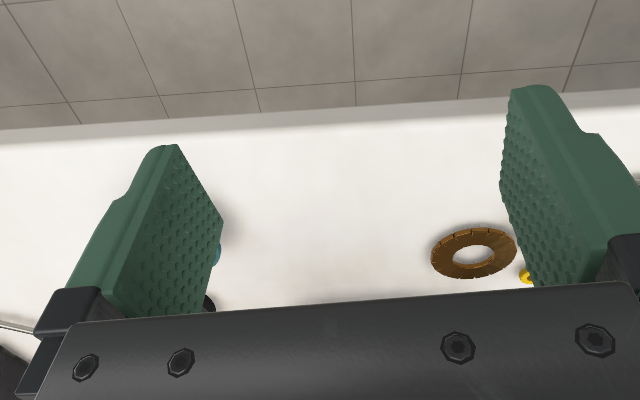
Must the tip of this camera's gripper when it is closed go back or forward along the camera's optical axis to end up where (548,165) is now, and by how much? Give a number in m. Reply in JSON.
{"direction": "back", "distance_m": 0.042}

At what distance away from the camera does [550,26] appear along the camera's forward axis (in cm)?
107.6

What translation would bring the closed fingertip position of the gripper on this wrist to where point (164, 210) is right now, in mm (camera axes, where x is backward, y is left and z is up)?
(16, 50, -14)

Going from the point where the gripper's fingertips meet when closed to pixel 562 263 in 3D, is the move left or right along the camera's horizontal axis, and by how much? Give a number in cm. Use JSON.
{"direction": "right", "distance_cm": 4.4}

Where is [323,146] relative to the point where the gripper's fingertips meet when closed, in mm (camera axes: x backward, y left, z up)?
(-311, 4, 46)

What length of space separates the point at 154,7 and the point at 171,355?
120.7 cm

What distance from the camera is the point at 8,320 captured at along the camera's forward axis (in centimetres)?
77.8

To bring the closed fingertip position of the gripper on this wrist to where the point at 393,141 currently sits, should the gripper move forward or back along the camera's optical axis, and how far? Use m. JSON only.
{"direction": "forward", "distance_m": 0.302}

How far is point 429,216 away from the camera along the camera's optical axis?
1.699 feet

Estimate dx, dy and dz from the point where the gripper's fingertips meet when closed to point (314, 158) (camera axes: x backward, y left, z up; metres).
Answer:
(-0.324, 0.013, 0.035)

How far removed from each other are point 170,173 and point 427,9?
3.596 feet

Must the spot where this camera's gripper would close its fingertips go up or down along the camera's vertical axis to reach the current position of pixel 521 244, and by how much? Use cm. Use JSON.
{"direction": "down", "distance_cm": 2.3}

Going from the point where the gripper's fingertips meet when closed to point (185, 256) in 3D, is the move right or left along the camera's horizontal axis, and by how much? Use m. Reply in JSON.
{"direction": "left", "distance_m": 0.047}

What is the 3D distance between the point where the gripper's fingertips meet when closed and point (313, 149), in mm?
318

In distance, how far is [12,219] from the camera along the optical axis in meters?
0.553

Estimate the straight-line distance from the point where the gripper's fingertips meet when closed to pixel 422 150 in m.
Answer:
0.329

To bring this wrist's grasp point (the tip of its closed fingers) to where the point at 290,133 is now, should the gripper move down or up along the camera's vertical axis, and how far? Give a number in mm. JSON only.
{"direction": "up", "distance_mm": 58}

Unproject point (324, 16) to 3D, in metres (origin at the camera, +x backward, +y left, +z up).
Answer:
(-1.079, -0.012, 0.476)

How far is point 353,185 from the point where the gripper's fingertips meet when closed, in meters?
0.353

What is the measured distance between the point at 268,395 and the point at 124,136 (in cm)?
45.1
